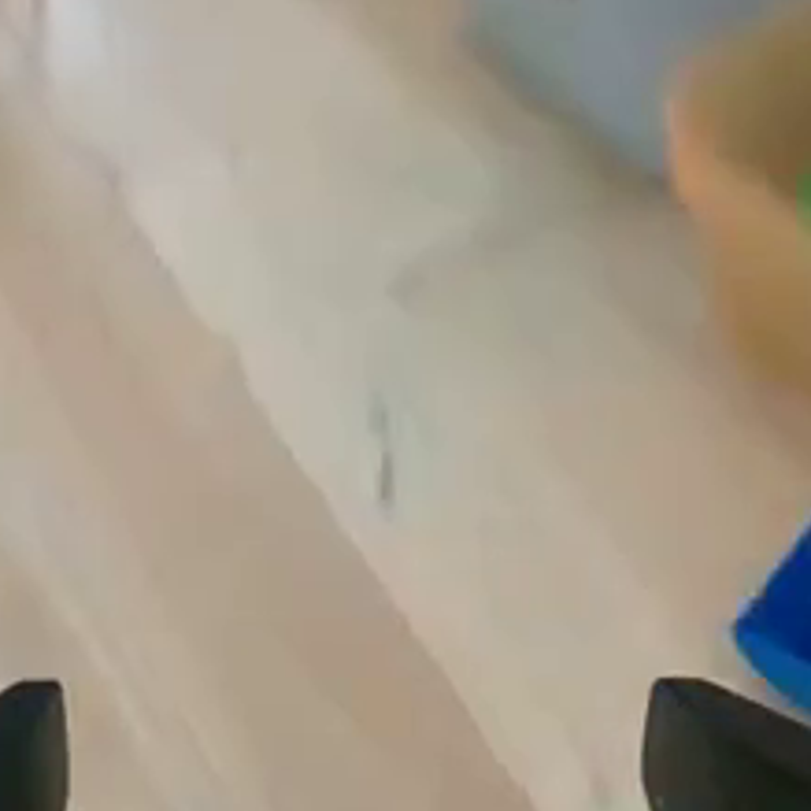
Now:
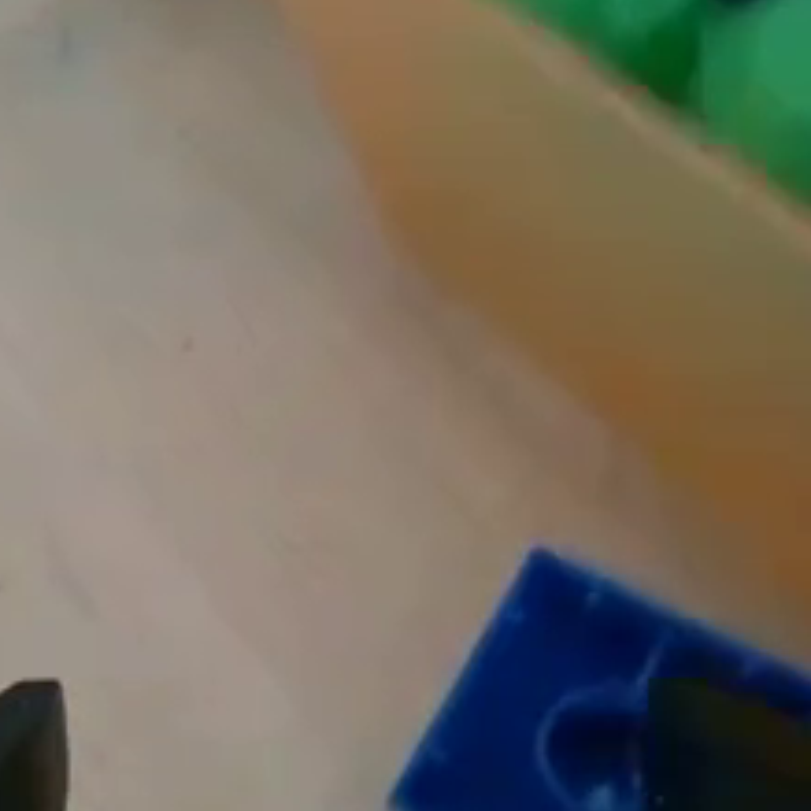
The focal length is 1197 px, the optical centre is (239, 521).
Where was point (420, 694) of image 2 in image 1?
[746, 605]
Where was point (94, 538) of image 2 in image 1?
[545, 512]
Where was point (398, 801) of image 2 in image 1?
[739, 627]
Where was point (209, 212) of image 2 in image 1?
[621, 334]
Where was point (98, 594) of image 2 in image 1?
[547, 542]
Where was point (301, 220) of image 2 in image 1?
[681, 340]
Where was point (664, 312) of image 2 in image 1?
out of view
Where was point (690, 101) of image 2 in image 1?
out of view
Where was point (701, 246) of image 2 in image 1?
out of view
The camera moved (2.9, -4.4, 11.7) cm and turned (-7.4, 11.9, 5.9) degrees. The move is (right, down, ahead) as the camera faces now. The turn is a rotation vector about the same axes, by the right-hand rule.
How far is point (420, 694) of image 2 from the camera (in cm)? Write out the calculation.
Match in image 1: (746, 605)
Lens distortion: small
With the camera's turn undone = (746, 605) rotated by (7.4, -11.9, -5.9) degrees = (471, 412)
Shift in y = 412 - 694 = -282 px
Pixels from centre = 412 - 521 = -109 px
Depth = (focal length · move down - pixels from centre · move ahead) / shift = (1197 · (-4.4) - (-109) · 11.7) / (-282) = (-5266.8 - (-1275.3)) / (-282) = -3991.5 / (-282) = 14.2 cm
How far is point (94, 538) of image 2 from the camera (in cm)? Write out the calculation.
Match in image 1: (545, 512)
Lens distortion: small
With the camera's turn undone = (545, 512) rotated by (7.4, -11.9, -5.9) degrees = (282, 340)
Shift in y = 340 - 538 = -198 px
Pixels from centre = 340 - 521 = -181 px
Depth = (focal length · move down - pixels from centre · move ahead) / shift = (1197 · (-4.4) - (-181) · 11.7) / (-198) = (-5266.8 - (-2117.7)) / (-198) = -3149.1 / (-198) = 15.9 cm
